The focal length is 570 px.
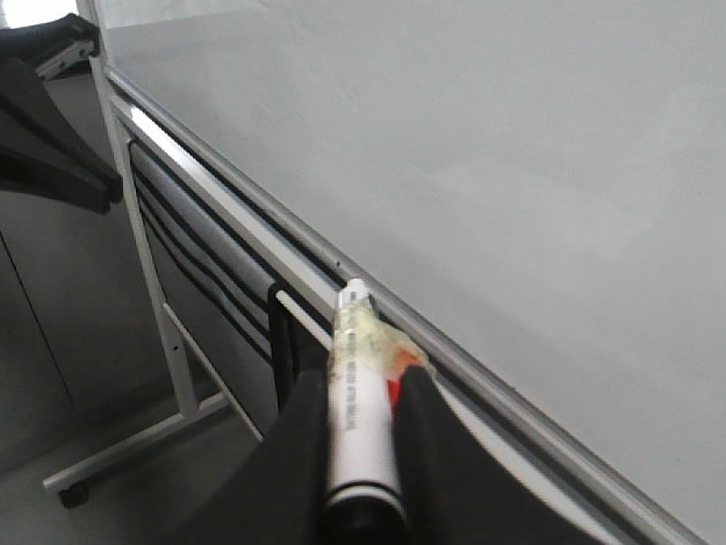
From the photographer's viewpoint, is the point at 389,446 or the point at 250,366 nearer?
the point at 389,446

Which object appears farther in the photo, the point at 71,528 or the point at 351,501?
the point at 71,528

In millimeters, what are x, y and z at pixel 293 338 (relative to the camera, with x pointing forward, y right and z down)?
(570, -70, 66)

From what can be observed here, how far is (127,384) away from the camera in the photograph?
1216 mm

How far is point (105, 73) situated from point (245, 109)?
420 millimetres

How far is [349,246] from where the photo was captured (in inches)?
15.24

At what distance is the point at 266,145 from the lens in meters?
0.439

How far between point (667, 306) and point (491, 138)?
100 millimetres

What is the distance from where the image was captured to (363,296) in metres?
0.157

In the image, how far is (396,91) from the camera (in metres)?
0.297

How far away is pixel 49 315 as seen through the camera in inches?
39.96

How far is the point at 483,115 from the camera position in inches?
10.00

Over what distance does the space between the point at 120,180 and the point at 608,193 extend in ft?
0.720

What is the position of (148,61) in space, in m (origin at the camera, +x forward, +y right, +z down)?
(0.613, -0.232, -0.228)

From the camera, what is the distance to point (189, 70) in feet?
1.713

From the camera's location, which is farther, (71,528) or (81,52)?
(71,528)

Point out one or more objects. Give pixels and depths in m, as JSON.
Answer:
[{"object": "white marker pen", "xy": [357, 399], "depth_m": 0.106}]

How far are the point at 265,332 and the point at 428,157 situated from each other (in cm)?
34.1
